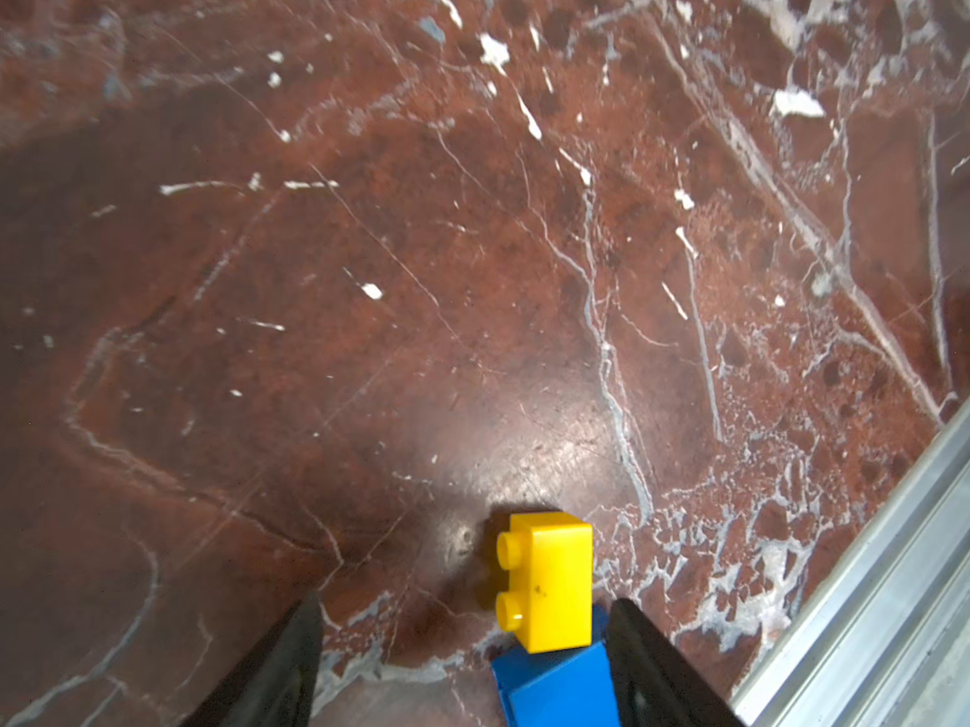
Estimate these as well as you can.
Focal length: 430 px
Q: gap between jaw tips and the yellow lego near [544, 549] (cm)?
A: 3.4 centimeters.
